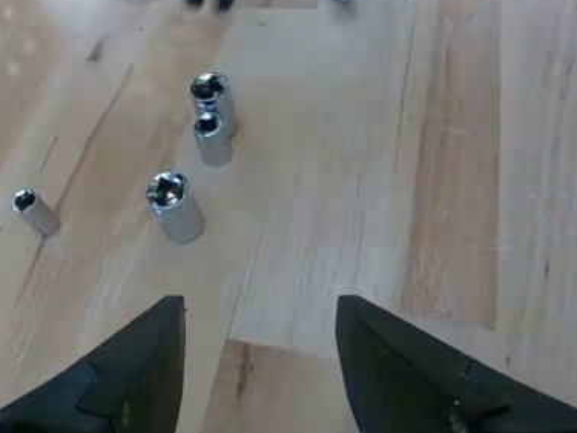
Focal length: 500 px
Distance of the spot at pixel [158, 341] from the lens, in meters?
0.08 m
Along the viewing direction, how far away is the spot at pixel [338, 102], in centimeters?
23 cm
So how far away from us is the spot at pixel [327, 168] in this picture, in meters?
0.21 m
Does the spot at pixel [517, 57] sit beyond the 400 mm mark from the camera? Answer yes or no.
no
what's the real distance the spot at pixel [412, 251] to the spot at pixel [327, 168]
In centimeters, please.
5 cm
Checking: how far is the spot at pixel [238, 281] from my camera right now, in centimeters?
18 cm
